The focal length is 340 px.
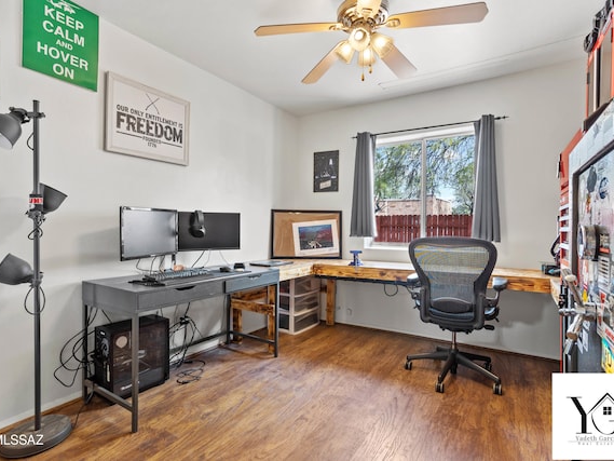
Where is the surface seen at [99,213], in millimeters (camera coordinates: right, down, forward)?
(-1460, -121, 2365)

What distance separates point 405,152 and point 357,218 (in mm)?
940

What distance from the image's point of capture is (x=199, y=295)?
2.34 metres

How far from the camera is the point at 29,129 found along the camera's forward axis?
6.60 feet

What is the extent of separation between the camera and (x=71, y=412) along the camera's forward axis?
6.90ft

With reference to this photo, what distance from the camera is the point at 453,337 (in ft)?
9.15

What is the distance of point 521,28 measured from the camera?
2580mm

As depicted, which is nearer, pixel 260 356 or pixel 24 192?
pixel 24 192

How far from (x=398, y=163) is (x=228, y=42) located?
2.29 meters

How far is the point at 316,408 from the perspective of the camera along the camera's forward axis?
222 centimetres

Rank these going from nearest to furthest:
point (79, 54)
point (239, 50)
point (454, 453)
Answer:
point (454, 453) → point (79, 54) → point (239, 50)

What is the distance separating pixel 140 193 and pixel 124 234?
53cm

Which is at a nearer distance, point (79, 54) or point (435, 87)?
point (79, 54)

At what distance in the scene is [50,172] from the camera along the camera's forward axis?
2.11 meters

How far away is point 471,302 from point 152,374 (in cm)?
236

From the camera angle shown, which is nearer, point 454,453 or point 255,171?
point 454,453

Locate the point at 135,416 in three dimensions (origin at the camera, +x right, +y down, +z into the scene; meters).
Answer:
(-0.98, 1.06, 1.92)

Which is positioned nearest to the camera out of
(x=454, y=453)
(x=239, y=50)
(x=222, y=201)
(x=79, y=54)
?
(x=454, y=453)

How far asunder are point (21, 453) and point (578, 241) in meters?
2.61

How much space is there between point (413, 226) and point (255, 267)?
1884mm

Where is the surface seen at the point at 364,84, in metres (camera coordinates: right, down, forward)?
(0.58, -1.48, 3.52)

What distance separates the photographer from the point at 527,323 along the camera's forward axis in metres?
3.27

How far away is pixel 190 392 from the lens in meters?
2.39
